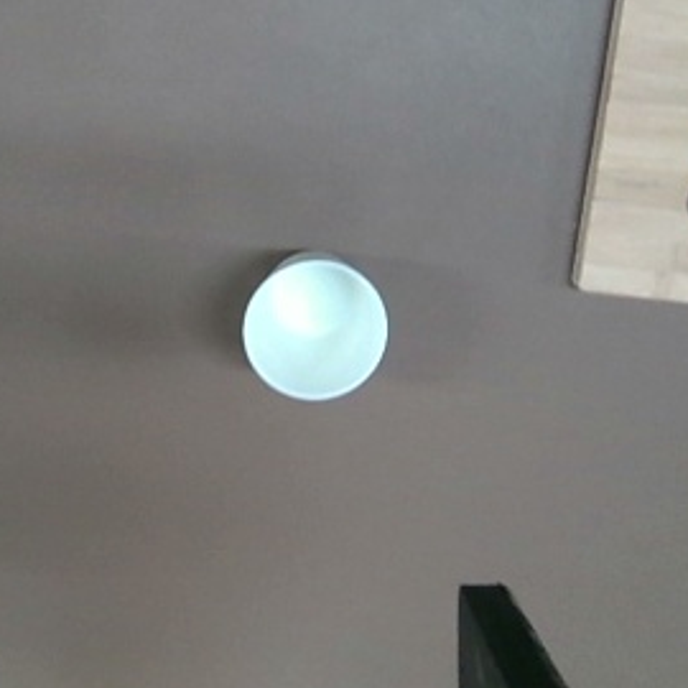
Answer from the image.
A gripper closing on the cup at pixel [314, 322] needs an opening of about 8 cm.
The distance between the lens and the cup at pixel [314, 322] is 59 cm.
